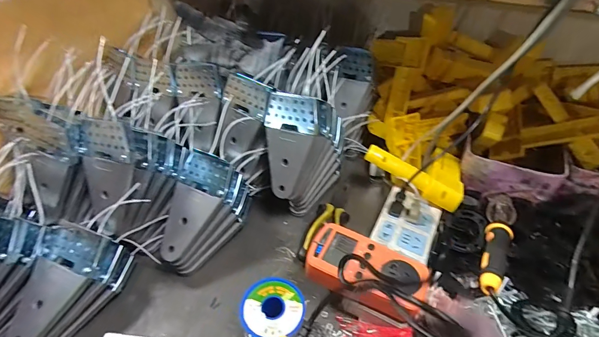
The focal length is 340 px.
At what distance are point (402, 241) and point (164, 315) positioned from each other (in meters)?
0.310

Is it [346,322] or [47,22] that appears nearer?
[346,322]

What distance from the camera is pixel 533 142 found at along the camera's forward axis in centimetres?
54.1

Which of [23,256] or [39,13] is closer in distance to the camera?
[23,256]

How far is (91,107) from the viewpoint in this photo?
0.414 meters

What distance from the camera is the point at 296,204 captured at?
19.51 inches

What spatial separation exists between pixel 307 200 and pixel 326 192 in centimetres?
4.8

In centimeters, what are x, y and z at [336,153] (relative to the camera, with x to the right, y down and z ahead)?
(5.6, -2.3, 51.5)

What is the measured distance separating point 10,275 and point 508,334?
1.784 feet

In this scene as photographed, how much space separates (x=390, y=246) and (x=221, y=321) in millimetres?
228

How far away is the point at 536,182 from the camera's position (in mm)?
476

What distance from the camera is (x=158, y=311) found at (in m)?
0.411

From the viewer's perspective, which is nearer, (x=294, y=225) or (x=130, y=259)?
(x=130, y=259)

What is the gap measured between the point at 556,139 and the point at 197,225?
54.5 centimetres

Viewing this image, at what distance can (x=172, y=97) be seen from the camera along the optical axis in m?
0.490

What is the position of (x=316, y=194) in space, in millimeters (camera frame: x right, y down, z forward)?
(27, 40, 524)

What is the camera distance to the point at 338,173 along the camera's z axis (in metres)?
0.559

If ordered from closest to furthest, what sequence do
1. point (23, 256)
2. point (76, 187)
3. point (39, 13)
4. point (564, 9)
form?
point (564, 9)
point (23, 256)
point (76, 187)
point (39, 13)

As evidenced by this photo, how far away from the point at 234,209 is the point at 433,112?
14.91 inches

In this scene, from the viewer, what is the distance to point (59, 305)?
353 mm

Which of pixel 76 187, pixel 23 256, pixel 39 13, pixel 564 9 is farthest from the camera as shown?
pixel 39 13

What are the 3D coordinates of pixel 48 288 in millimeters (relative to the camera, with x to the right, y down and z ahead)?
(-270, 129, 362)

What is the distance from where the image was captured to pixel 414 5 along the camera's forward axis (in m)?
0.634
